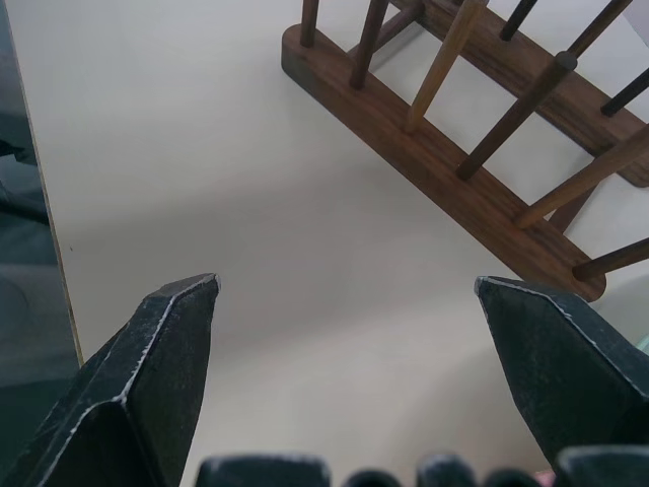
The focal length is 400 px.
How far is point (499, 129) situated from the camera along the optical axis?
174mm

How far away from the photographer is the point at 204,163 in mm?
206

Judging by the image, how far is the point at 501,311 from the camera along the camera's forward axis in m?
0.091

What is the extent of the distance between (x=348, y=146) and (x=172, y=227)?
0.340 ft

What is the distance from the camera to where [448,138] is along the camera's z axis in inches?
8.51

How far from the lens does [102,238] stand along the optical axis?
18.5 cm

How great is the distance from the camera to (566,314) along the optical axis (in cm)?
7.0

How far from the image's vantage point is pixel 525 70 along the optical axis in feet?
0.817

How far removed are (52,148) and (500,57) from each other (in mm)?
266

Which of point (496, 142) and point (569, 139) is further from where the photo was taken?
point (569, 139)

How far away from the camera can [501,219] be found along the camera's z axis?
20.2 centimetres

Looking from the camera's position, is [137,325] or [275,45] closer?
[137,325]

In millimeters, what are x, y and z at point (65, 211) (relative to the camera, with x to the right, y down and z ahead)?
(-120, -16, 186)

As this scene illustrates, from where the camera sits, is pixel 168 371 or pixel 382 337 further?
pixel 382 337

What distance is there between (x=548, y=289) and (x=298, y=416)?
125 millimetres

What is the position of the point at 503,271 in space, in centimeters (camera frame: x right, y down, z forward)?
(9.8, 1.4, 21.1)

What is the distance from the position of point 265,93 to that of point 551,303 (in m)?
0.196

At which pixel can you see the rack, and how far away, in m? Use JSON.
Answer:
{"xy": [458, 152], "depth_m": 0.214}
